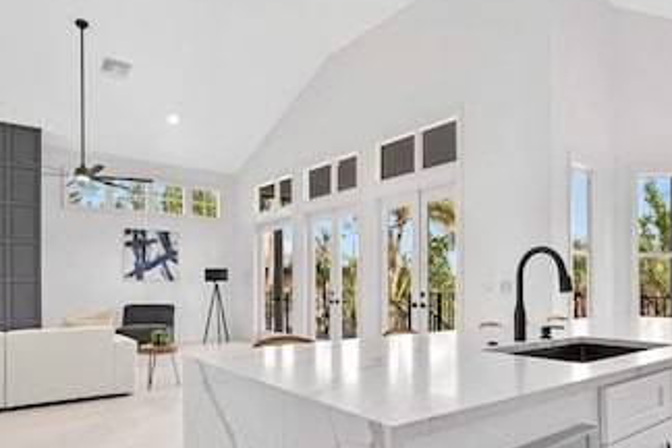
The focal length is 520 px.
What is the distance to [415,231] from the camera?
6.00 metres

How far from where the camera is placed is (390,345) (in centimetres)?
198

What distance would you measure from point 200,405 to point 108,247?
7966 mm

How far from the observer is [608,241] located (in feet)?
17.2

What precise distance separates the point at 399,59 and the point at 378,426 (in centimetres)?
594

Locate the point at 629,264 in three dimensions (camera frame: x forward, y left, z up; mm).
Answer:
(5352, -3148, -449)

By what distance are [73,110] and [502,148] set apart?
6.24 m

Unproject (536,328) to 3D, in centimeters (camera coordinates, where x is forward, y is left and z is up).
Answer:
(272, -110, -58)

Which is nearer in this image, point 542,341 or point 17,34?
point 542,341

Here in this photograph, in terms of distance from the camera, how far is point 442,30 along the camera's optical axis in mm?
5735

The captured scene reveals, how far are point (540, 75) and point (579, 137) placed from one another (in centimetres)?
74

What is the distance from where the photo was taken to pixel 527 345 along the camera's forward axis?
1982 mm

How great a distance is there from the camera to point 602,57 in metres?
5.34

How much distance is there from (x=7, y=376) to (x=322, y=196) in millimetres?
4408

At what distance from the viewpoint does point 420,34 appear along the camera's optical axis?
6057mm

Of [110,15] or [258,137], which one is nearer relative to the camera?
[110,15]

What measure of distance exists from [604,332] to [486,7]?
392 cm

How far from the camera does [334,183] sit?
24.1ft

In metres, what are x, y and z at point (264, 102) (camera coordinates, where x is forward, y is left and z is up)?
(8.37, 1.07, 1.82)

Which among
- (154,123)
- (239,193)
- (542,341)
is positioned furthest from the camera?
(239,193)

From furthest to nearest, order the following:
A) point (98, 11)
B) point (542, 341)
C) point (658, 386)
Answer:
point (98, 11) → point (542, 341) → point (658, 386)

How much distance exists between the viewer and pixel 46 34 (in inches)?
264

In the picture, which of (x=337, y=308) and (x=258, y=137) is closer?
(x=337, y=308)
